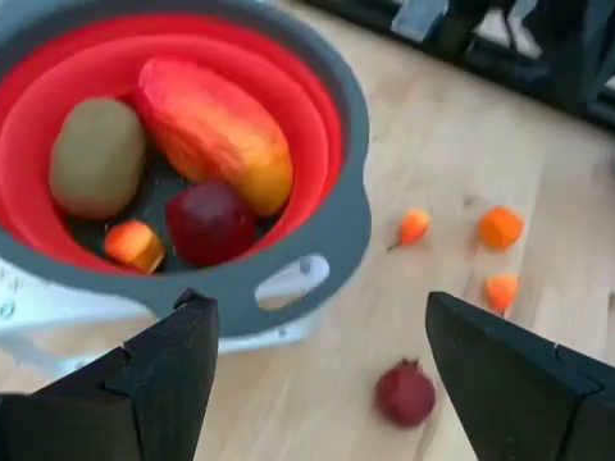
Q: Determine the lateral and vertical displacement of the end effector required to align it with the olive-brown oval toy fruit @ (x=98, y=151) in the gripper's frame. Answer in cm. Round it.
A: 11 cm left, then 2 cm up
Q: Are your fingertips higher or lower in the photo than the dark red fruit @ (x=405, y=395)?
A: higher
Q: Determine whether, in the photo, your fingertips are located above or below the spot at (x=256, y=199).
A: below
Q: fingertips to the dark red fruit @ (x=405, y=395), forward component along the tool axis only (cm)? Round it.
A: approx. 16 cm
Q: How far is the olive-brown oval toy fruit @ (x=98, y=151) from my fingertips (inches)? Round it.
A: approx. 7 in
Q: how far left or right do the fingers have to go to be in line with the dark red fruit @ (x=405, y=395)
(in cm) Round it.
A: 8 cm right
